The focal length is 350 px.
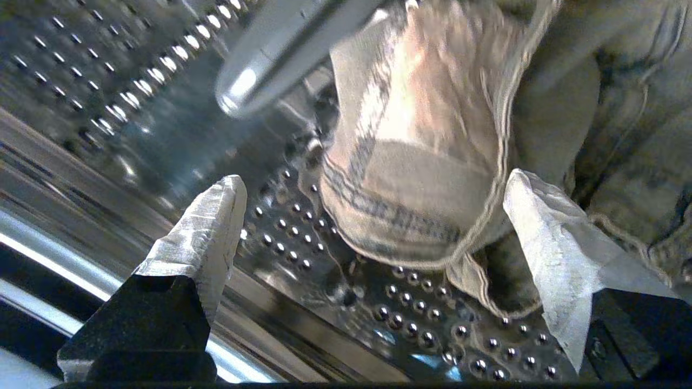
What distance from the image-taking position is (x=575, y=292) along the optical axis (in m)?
0.077

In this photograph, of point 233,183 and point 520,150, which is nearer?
point 233,183

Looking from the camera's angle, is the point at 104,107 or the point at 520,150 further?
the point at 104,107

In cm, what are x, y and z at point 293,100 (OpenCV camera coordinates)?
(-4.2, -7.4, 27.2)

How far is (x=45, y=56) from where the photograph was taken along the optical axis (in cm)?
21.0

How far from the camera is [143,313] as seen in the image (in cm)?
6.6

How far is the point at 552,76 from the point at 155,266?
184mm

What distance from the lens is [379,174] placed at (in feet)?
0.517

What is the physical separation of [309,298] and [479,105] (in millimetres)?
159

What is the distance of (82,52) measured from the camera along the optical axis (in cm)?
21.4

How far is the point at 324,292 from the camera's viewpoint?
235mm

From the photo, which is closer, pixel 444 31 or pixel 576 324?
pixel 576 324

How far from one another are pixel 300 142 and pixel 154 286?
20.4 centimetres

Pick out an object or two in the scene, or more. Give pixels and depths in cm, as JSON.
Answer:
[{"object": "denim jeans", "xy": [433, 178], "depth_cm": 14.8}]

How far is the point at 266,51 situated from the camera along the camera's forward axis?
0.242 meters

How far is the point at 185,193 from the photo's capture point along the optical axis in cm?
23.8

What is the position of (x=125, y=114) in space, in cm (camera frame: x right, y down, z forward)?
(-14.5, -5.3, 22.5)

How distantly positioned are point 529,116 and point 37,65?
282 mm
